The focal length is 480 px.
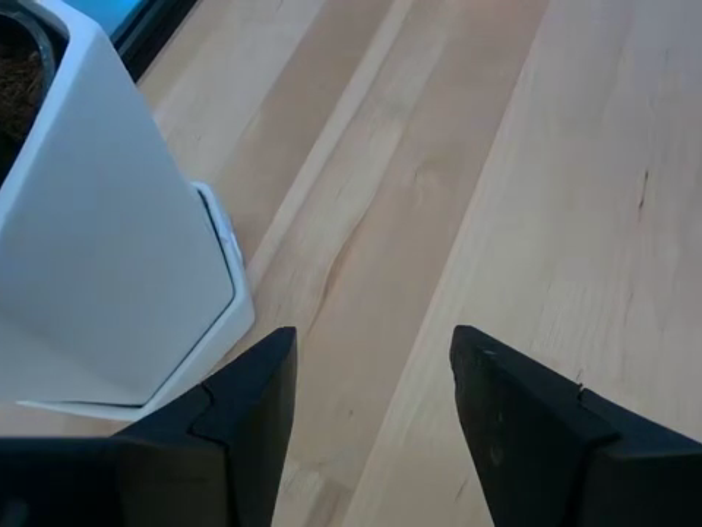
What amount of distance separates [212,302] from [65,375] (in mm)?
68

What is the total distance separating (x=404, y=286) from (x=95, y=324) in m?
0.134

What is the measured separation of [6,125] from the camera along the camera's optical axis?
0.454 ft

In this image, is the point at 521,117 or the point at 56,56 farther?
the point at 521,117

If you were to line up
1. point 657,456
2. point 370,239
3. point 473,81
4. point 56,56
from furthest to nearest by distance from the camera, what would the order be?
point 473,81 → point 370,239 → point 56,56 → point 657,456

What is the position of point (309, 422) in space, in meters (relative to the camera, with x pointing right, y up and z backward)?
(-0.018, -0.069, -0.204)

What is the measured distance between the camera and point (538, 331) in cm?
20.6

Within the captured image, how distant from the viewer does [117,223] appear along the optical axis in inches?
5.39

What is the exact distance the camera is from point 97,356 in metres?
0.146

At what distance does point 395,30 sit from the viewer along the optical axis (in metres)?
0.298

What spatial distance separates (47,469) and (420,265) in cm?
20.2

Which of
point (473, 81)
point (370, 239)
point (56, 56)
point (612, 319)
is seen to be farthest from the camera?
point (473, 81)

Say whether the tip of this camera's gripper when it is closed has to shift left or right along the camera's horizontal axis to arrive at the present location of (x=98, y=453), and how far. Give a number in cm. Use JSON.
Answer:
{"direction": "left", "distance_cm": 2.5}

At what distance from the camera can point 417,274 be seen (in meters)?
0.226

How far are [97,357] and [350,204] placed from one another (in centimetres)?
14.3

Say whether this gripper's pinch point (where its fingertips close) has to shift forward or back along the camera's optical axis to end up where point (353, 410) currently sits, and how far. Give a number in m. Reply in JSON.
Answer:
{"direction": "forward", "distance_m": 0.094}

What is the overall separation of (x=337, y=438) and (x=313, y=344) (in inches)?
1.69

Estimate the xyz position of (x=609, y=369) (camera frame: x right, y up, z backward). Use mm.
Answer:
(105, -43, -195)

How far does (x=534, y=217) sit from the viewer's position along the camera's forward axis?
22.9cm

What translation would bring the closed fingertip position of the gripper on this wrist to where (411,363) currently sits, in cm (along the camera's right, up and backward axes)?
(2.0, -2.4, -9.9)

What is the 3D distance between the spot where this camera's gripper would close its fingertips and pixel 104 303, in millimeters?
85

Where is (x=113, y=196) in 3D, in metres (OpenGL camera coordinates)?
(-0.068, 0.019, -0.133)

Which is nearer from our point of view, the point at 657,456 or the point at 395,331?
the point at 657,456

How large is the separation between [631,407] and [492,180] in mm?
118

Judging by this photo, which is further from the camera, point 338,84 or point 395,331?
point 338,84

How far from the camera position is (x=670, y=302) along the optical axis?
20.2 centimetres

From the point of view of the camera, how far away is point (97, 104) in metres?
0.123
